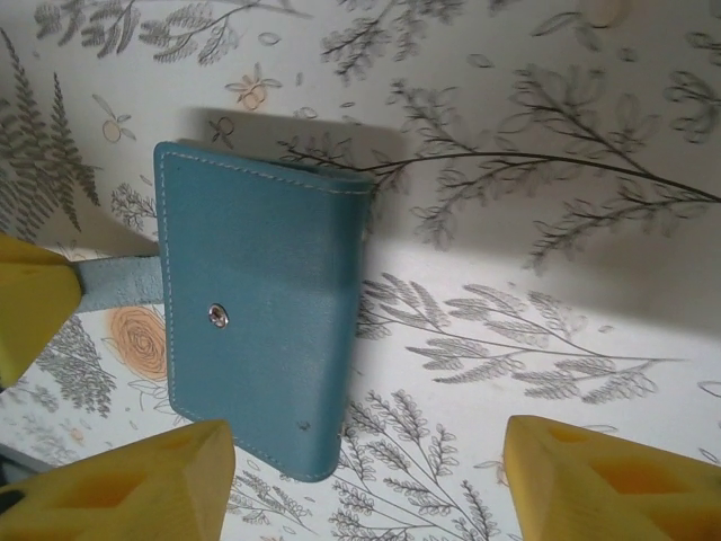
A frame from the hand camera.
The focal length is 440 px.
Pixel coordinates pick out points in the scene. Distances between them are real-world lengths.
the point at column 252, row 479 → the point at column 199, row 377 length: 2.7 inches
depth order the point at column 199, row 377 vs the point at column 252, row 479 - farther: The point at column 252, row 479
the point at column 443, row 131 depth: 4.6 inches
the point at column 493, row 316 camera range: 5.1 inches
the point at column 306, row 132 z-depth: 5.2 inches
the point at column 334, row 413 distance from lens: 5.7 inches
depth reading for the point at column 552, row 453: 2.9 inches
